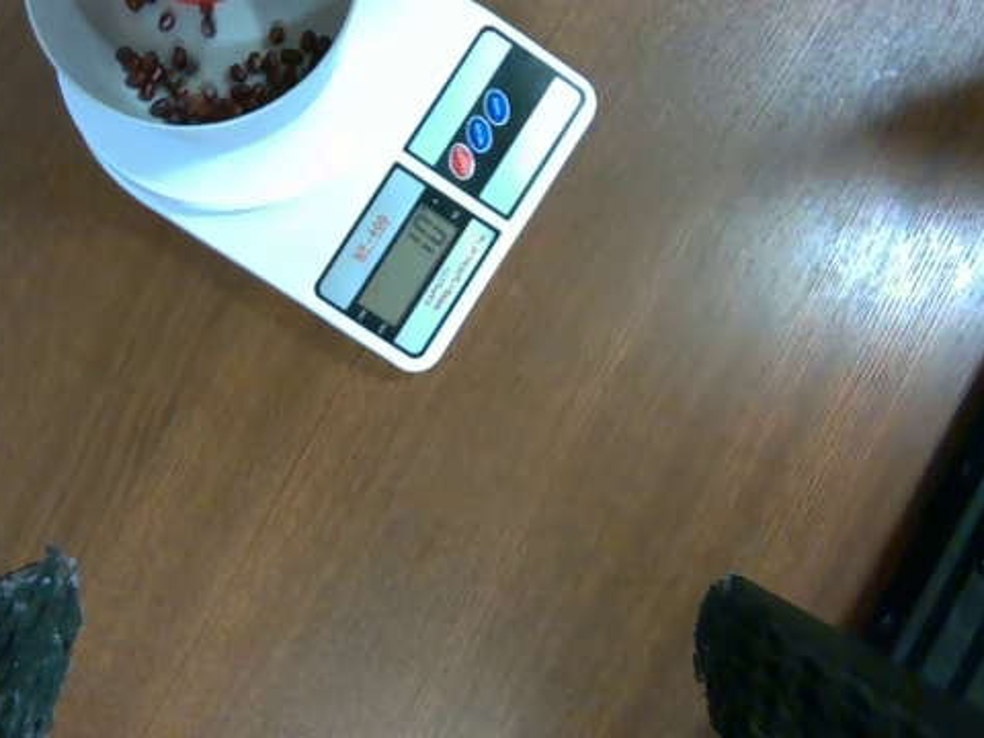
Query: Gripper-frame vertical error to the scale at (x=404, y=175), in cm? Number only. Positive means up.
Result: +2
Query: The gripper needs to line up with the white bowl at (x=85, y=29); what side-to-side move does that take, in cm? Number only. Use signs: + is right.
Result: -12
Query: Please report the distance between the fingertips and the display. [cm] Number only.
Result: 22
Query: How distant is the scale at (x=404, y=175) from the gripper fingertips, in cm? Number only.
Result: 23
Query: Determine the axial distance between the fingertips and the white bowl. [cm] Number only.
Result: 21
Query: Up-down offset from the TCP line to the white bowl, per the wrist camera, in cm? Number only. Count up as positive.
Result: +8
